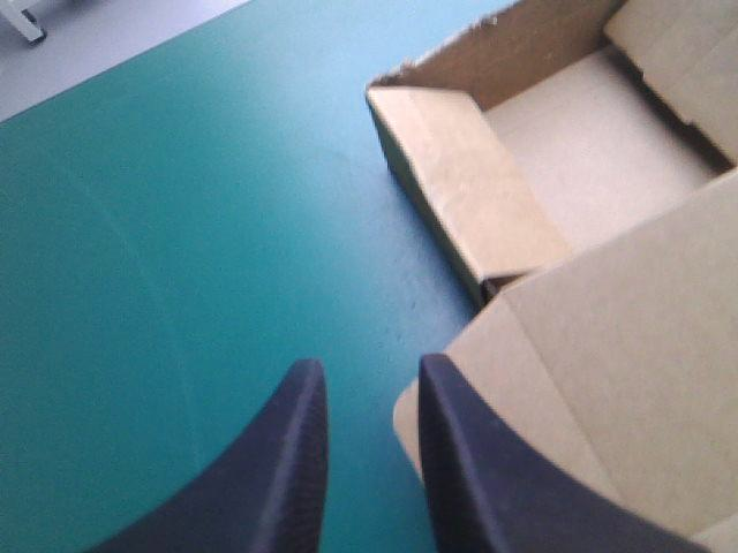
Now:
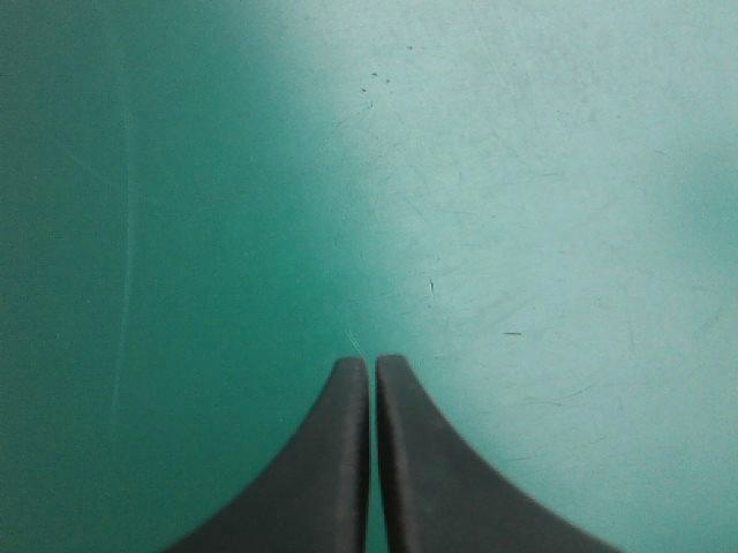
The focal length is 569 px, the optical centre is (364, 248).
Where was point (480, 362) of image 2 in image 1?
out of view
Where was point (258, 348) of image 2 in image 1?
out of view
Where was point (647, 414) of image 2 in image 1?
out of view
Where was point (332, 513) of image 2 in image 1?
on the gripper
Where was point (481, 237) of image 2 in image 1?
hidden
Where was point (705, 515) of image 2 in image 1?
out of view
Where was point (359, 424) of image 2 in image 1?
on the gripper
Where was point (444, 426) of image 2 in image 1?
on the gripper
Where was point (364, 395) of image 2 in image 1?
on the gripper
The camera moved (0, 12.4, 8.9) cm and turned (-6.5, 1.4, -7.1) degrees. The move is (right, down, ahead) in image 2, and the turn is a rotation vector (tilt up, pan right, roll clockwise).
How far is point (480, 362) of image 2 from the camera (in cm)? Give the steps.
Match in image 1: out of view, so can't triangulate
Depth by eye ≈ 29.4 cm
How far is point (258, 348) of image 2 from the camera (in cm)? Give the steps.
Match in image 1: out of view, so can't triangulate
Depth by eye ≈ 31.4 cm
